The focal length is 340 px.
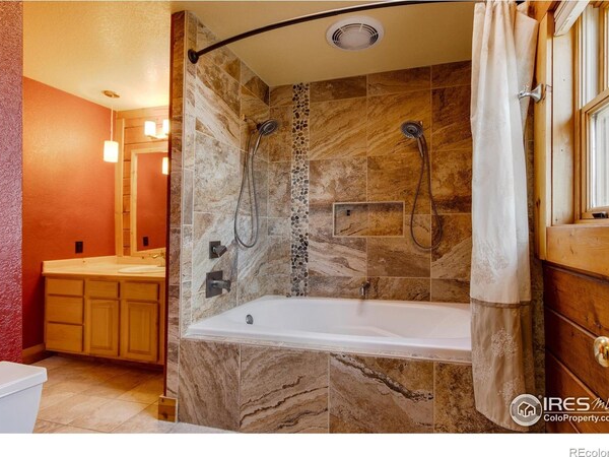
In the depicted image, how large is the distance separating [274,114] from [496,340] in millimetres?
2392

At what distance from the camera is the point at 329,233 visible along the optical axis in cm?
279

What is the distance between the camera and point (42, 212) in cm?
292

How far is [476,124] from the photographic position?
4.91 ft

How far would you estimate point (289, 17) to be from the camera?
2053 millimetres

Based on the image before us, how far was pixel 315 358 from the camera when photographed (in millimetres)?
1720

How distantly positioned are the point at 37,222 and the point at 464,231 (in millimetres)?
3393

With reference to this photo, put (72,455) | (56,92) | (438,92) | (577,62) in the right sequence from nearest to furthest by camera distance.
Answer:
(72,455) < (577,62) < (438,92) < (56,92)

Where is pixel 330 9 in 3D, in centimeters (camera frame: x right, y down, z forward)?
(15, -126, 198)

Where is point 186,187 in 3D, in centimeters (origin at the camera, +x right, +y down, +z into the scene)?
(-69, -24, 202)

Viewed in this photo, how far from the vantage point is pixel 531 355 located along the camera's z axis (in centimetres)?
141

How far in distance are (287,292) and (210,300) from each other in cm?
81

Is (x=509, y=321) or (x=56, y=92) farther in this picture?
(x=56, y=92)

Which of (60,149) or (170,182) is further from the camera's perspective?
(60,149)

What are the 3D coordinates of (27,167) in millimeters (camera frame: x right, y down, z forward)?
(-2221, -493, 2789)

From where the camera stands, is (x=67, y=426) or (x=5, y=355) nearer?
(x=5, y=355)

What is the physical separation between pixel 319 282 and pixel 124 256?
206cm

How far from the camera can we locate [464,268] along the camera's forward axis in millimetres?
2456

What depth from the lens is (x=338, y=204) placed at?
2.77 m

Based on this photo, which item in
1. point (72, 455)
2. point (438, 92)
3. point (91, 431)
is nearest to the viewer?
point (72, 455)

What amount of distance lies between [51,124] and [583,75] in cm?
365

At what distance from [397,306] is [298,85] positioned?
1955 mm

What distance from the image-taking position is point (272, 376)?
5.83 feet
